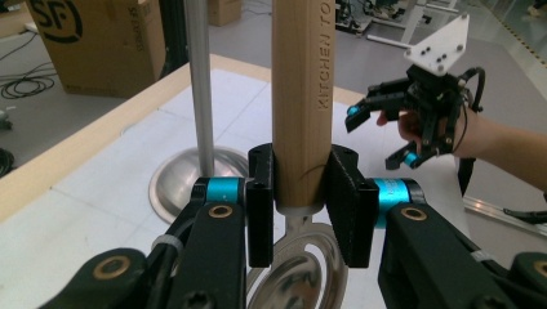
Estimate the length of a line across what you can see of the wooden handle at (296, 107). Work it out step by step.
Actual span ≈ 2.0 cm
Edges: (272, 107), (332, 107)
Apparent span = 332 - 272 = 60 px
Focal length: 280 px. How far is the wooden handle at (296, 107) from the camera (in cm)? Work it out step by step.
Distance = focal length · actual span / apparent span = 280 · 2.0 / 60 = 9.3 cm
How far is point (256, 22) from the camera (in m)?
2.790
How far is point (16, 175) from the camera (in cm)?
36.7
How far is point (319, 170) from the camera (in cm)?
10.0
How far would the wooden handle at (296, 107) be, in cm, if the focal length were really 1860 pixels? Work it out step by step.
Distance = focal length · actual span / apparent span = 1860 · 2.0 / 60 = 62.0 cm
